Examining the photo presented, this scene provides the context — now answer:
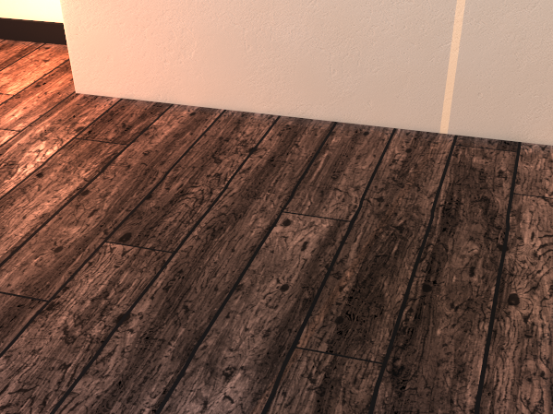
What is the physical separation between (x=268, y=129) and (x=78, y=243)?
92cm

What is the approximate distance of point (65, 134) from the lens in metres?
2.91

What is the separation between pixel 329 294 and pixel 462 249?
1.40 ft

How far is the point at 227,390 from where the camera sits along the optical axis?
1.76 meters

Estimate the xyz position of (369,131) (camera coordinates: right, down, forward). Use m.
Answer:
(0.33, -0.27, 2.90)

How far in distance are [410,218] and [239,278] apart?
0.57 metres

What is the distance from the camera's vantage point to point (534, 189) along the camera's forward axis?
99.1 inches

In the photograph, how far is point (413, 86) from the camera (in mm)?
2814

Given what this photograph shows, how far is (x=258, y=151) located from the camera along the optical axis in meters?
2.77

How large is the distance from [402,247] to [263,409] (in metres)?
0.72

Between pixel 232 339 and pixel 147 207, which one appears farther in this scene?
pixel 147 207

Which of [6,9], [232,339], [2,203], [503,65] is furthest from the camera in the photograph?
[6,9]

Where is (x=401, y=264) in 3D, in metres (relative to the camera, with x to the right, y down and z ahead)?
(0.33, 0.15, 2.17)

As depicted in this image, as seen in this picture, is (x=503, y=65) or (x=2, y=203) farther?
(x=503, y=65)

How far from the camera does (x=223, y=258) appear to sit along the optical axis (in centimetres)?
220

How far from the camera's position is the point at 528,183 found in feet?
8.38

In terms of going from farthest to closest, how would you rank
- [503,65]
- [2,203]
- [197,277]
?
[503,65] → [2,203] → [197,277]

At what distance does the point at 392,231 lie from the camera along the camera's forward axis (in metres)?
2.31

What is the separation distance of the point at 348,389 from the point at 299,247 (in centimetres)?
57

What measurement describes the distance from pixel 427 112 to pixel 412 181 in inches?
15.2

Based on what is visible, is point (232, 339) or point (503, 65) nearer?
point (232, 339)

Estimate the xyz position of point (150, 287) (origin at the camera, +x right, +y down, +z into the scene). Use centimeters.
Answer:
(-32, 21, 209)

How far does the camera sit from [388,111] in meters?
2.89
